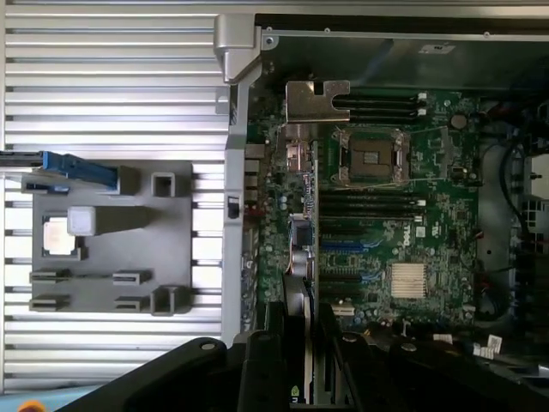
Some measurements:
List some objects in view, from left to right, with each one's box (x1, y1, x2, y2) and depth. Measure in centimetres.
- green motherboard: [249, 89, 480, 330], 43.2 cm
- silver heatsink: [391, 263, 425, 299], 43.3 cm

